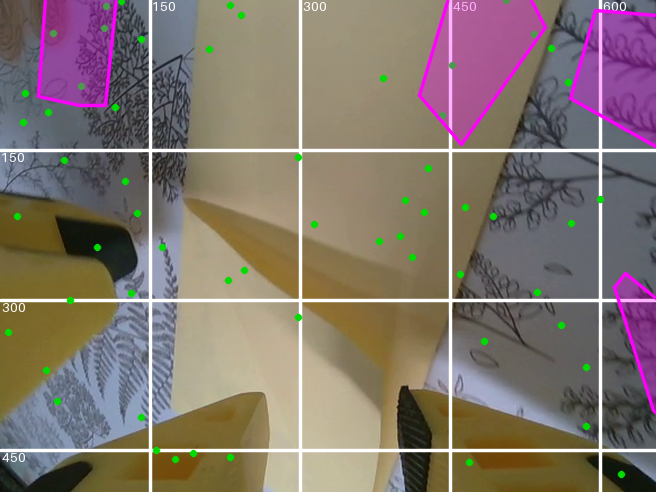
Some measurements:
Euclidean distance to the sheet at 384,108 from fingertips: 6.8cm
